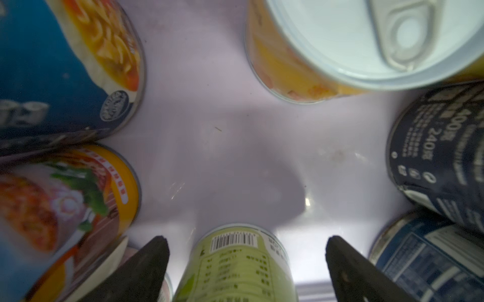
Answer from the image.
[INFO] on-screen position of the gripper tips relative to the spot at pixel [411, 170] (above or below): below
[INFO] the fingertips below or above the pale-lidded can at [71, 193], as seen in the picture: below
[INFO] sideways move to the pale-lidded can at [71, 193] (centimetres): left by 7
